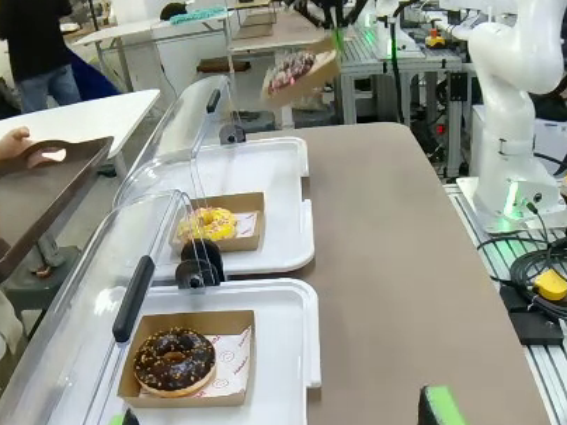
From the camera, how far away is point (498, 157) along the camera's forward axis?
984 mm

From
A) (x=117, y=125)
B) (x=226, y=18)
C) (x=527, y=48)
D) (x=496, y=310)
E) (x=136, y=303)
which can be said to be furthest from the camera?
(x=226, y=18)

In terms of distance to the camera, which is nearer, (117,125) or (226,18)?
(117,125)

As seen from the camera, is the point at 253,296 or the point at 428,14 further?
the point at 428,14

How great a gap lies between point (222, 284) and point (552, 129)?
2260mm

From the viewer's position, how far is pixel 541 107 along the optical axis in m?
2.60

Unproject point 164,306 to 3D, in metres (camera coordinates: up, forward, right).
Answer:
(-0.120, 0.635, -0.152)

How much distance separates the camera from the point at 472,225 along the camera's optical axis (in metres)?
1.04

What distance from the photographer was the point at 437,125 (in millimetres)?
2936

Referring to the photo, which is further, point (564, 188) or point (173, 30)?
point (173, 30)

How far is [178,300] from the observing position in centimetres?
64.0

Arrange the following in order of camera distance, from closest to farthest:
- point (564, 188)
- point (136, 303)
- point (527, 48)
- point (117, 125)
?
1. point (136, 303)
2. point (527, 48)
3. point (564, 188)
4. point (117, 125)

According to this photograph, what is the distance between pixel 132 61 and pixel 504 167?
10.509ft

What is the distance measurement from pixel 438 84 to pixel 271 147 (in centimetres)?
223.7

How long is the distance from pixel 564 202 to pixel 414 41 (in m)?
1.95

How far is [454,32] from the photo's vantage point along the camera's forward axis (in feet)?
8.56

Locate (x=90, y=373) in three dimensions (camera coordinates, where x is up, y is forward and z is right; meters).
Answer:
(-0.192, 0.556, -0.230)

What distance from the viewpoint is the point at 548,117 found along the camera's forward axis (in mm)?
2490

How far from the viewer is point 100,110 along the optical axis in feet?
5.46

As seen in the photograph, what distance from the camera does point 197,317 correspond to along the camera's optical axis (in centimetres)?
59.4

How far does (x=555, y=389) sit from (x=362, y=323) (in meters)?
0.34

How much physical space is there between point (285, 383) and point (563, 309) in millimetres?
514

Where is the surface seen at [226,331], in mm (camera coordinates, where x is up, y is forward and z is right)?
(-143, 594, -67)
